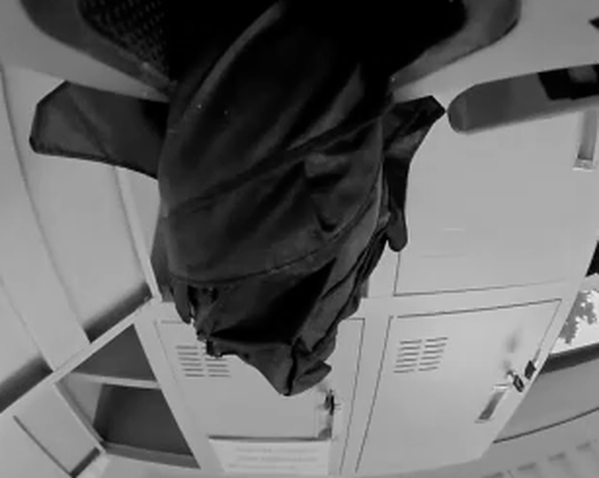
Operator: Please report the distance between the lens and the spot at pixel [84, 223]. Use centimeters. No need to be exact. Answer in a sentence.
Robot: The distance from the camera to the spot at pixel [84, 223] is 24 cm.
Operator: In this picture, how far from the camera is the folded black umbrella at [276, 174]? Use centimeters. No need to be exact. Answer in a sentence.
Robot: The camera depth at the folded black umbrella at [276, 174] is 9 cm.
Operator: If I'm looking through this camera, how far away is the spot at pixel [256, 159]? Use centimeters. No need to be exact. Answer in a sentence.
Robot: Measured from the camera, the spot at pixel [256, 159] is 8 cm away.
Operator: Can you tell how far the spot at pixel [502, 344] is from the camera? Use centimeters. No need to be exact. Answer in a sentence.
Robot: The spot at pixel [502, 344] has a depth from the camera of 37 cm.
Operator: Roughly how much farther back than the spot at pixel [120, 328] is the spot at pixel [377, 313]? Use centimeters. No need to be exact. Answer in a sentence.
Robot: Depth-wise, the spot at pixel [377, 313] exceeds the spot at pixel [120, 328] by 7 cm.
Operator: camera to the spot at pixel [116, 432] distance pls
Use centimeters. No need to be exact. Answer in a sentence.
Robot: The distance between the lens and the spot at pixel [116, 432] is 55 cm.
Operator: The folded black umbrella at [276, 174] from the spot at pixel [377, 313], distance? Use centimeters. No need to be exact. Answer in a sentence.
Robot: The distance of the folded black umbrella at [276, 174] from the spot at pixel [377, 313] is about 29 cm.
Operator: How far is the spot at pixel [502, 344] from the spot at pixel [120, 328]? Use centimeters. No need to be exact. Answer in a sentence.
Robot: The segment joining the spot at pixel [502, 344] and the spot at pixel [120, 328] has a length of 50 cm.
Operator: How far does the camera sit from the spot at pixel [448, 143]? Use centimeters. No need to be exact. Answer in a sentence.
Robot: The camera sees the spot at pixel [448, 143] at a depth of 26 cm.
